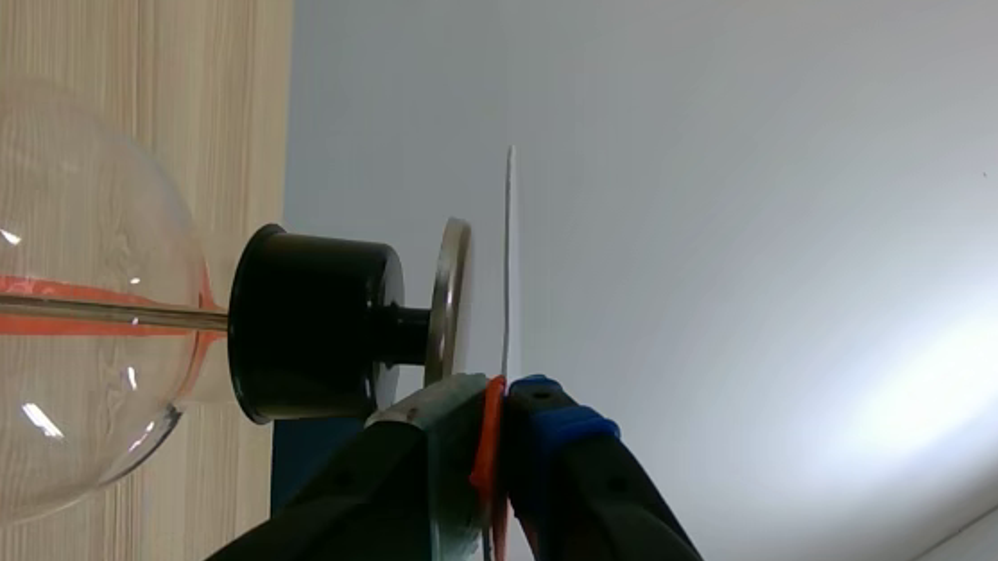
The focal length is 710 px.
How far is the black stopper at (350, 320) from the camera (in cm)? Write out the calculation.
True size ≈ 3.3 cm
Opposite edges: (347, 241), (354, 417)
Size in pixels = √((354 - 347)² + (417 - 241)²) = 176 px
Distance from the camera = focal length × true size / size in pixels = 710 × 3.3 / 176 = 13.3 cm
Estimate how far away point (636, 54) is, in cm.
96.7
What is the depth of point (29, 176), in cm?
23.5
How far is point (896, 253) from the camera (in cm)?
128.6
